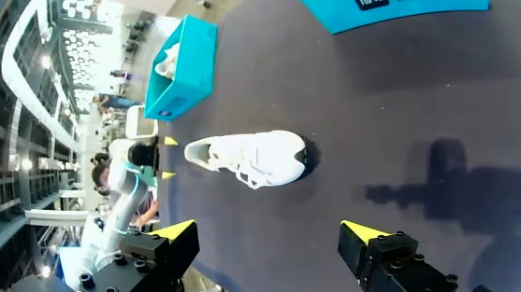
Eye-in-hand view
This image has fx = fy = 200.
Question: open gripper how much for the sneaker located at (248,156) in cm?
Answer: 10.1cm

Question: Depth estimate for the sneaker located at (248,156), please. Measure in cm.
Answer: 35.4cm

